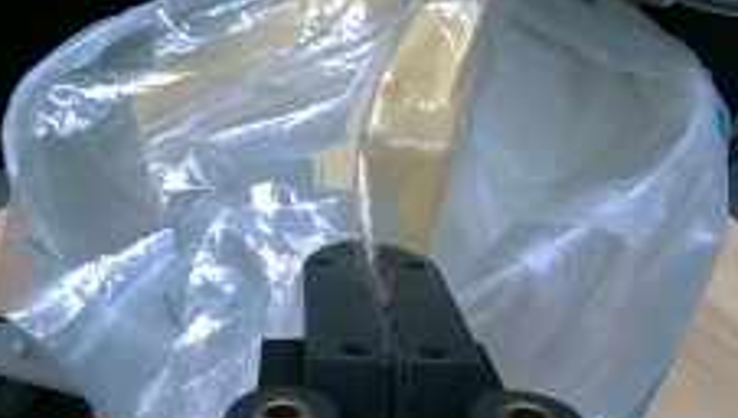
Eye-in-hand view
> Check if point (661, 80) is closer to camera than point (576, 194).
no
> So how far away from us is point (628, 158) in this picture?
22.3 cm
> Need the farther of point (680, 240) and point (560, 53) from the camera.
point (560, 53)
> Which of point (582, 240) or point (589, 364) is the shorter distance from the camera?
point (582, 240)
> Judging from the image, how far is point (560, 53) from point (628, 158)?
5.8 cm
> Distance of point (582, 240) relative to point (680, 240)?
5.0 cm
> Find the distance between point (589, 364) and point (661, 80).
8.9 cm
